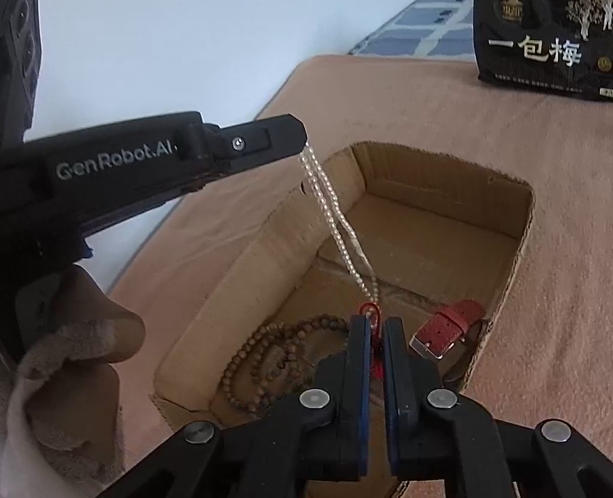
Distance from the surface at column 533, row 199 to the surface at column 531, row 301?
A) 1.3 in
B) 2.0 in
C) 4.5 in
D) 3.0 in
D
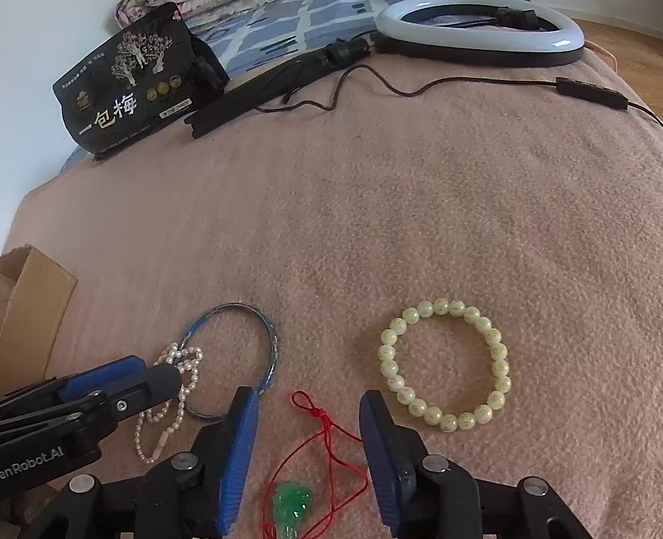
Distance from the surface at column 522, row 460 to the surface at column 533, row 267?
A) 3.6 in
B) 1.7 in
C) 7.7 in
D) 0.8 in
A
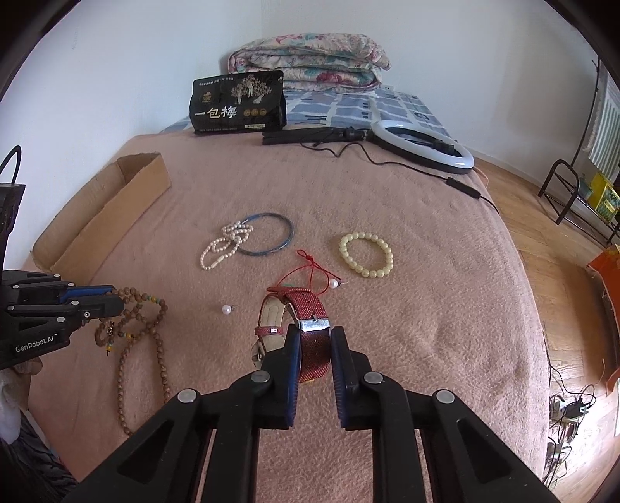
Distance from the surface at column 151, row 270 to the surface at column 323, row 325?
A) 42.7 in
B) 25.3 in
C) 8.9 in
D) 15.0 in
C
